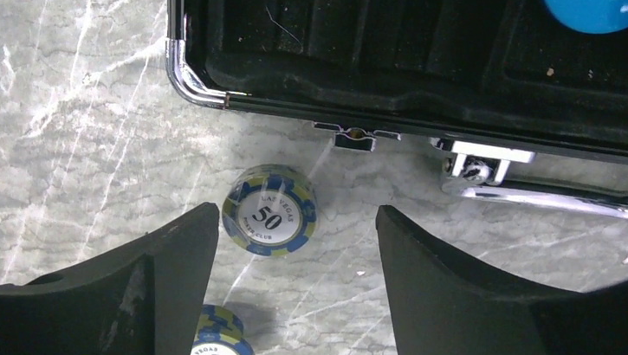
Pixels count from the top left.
Prompt: So how far is point x=246, y=80 from point x=595, y=220? Measure in centimeters.
Response: Roughly 17.1 centimeters

Prompt: closest to cam between point x=142, y=45 and point x=261, y=274?
Response: Point x=142, y=45

Prompt: Point x=169, y=300 or point x=381, y=338, farther from camera?
Response: Point x=381, y=338

